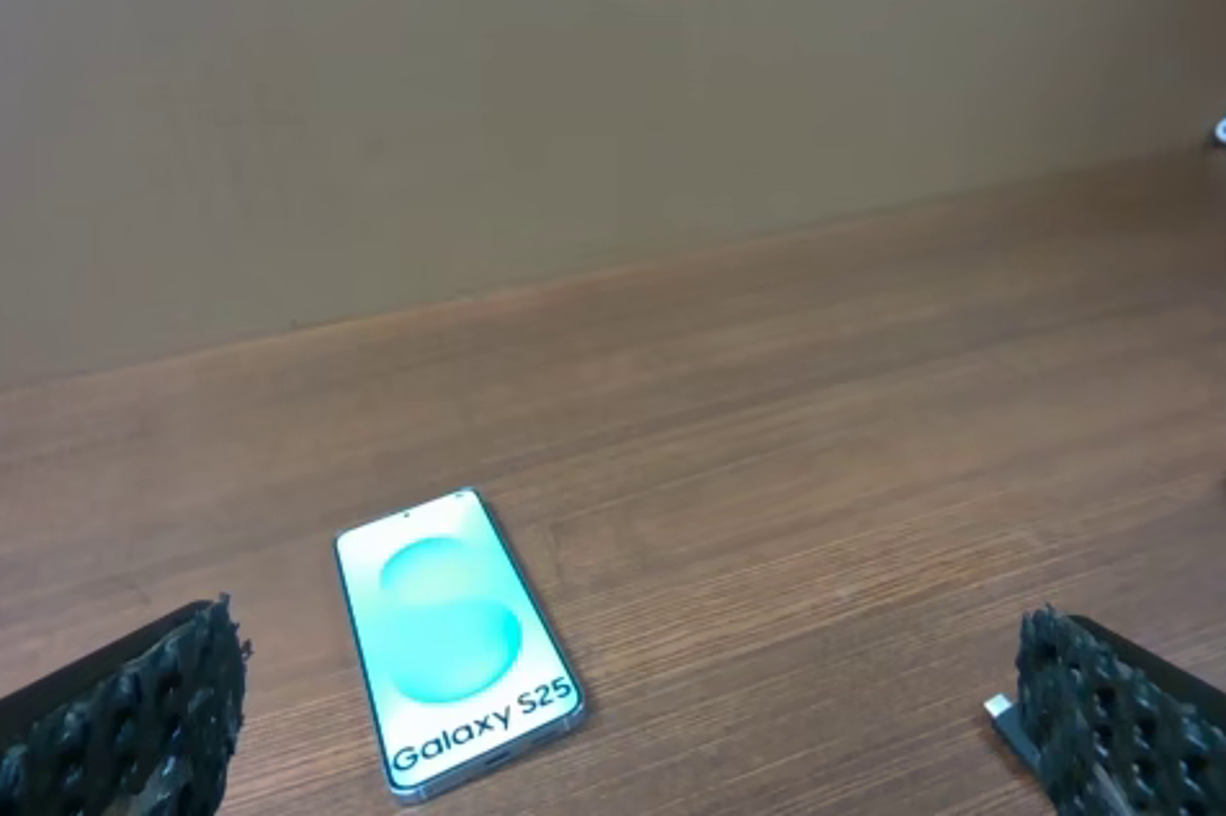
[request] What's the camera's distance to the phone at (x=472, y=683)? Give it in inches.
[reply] 11.8 inches.
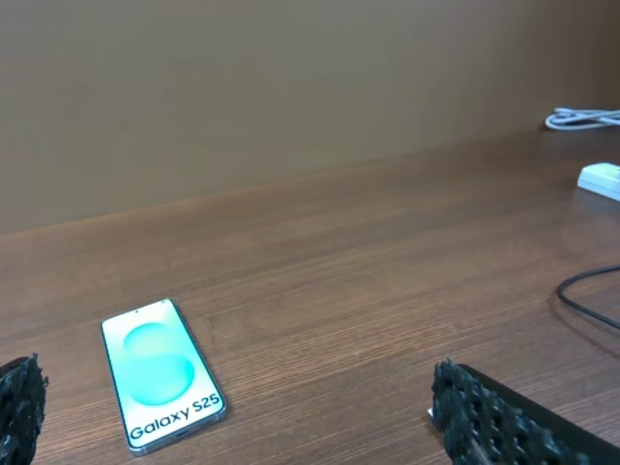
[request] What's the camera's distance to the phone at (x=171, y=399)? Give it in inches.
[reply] 11.8 inches.
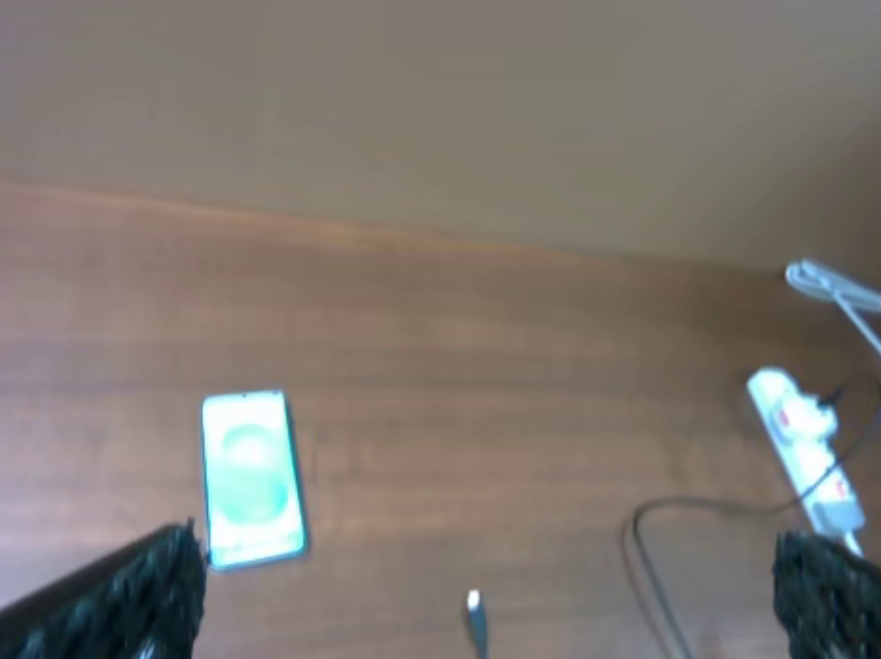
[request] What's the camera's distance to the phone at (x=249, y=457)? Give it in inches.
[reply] 19.9 inches.
